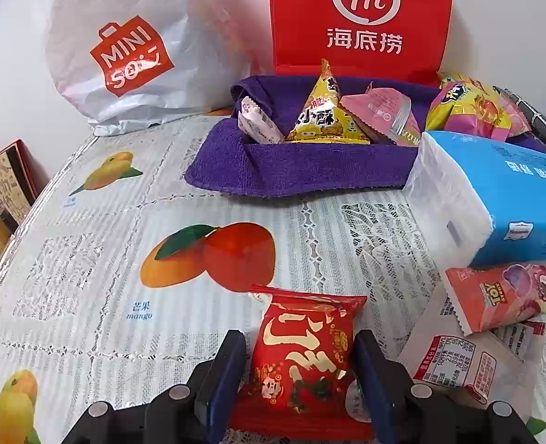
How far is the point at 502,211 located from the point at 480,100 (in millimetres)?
190

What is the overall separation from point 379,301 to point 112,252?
0.555 feet

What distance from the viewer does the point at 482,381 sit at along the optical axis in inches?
2.91

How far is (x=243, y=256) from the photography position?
0.159 metres

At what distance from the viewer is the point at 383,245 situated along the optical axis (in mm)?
157

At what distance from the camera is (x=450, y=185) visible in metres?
0.128

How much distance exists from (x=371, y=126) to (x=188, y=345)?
191 millimetres

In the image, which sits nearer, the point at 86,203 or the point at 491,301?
the point at 491,301

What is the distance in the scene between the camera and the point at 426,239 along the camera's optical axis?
0.156m

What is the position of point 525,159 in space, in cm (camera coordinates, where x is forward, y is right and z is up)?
(12.4, 15.7, 4.9)

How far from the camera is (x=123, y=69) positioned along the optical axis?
0.892 feet

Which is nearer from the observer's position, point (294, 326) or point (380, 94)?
point (294, 326)

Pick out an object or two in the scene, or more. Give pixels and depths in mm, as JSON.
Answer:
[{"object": "towel", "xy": [305, 167], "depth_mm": 174}]

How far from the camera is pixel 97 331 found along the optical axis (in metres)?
0.127

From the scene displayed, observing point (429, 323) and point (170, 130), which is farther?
point (170, 130)

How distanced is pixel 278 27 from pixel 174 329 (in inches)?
13.28

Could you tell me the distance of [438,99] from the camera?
24.2cm

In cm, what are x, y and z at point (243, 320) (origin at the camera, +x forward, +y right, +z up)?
(13.0, -1.5, -4.6)
